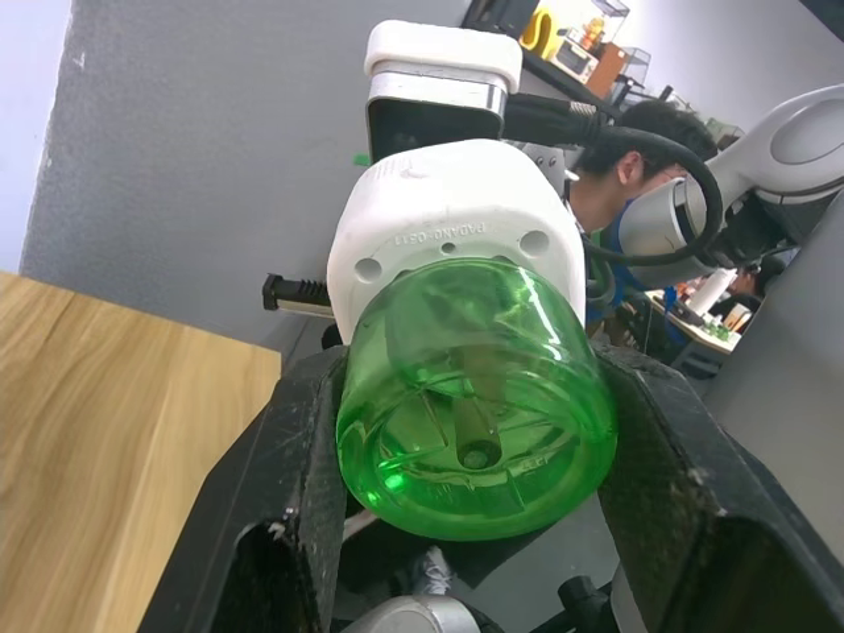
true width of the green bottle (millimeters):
40
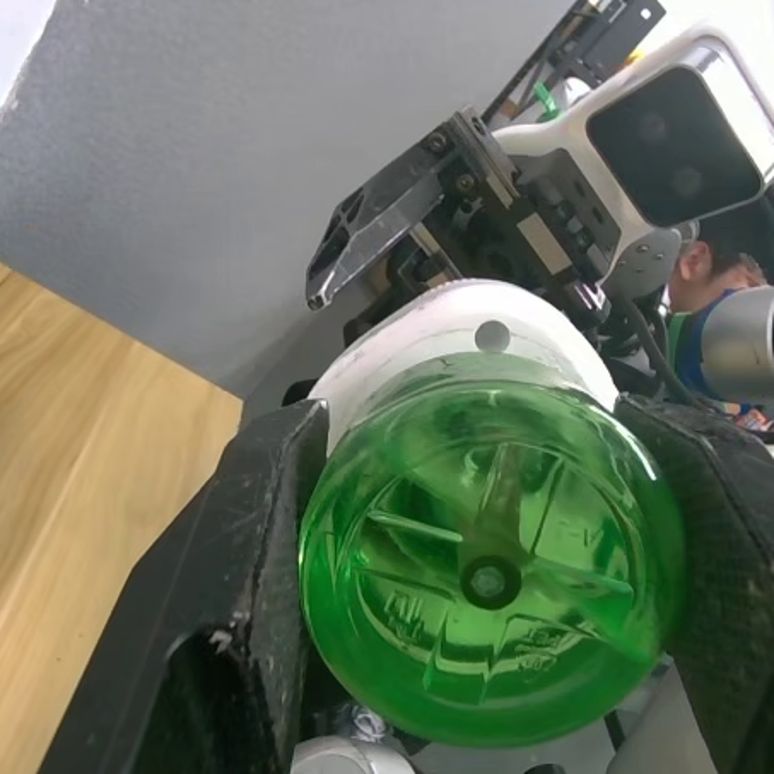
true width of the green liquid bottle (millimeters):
44
